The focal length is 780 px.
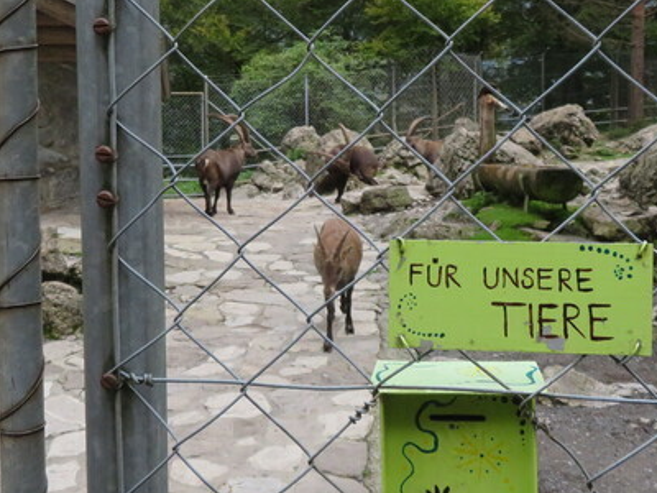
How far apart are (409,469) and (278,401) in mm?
3089

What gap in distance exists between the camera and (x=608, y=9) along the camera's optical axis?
18.2m

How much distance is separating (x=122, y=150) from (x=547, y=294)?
59cm

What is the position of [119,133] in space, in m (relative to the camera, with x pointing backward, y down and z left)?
(-1.06, -0.16, 0.29)

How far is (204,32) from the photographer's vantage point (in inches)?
584

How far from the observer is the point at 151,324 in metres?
1.10

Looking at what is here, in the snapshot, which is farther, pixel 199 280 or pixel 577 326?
pixel 199 280

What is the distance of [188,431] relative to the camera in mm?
3633

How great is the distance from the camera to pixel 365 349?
4.85 meters

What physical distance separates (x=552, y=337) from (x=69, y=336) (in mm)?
4502

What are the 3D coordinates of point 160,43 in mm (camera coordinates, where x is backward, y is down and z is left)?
(-1093, -292, 242)

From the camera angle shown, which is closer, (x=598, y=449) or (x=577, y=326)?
(x=577, y=326)

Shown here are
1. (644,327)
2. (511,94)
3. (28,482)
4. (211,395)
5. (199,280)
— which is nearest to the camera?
(644,327)

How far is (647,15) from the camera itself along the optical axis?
60.4 ft

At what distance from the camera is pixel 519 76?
19.0 metres

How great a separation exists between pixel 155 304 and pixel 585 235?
5.69m

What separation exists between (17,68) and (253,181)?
39.8 feet

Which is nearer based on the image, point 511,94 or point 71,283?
point 71,283

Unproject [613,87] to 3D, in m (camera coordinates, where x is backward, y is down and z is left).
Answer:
(-18.23, -3.69, -6.56)

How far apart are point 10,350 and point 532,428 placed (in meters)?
0.72

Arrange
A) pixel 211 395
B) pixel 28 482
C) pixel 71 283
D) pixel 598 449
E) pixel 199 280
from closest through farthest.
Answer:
pixel 28 482
pixel 598 449
pixel 211 395
pixel 71 283
pixel 199 280

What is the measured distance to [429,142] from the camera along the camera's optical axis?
12070 mm

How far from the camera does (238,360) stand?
4.69 m
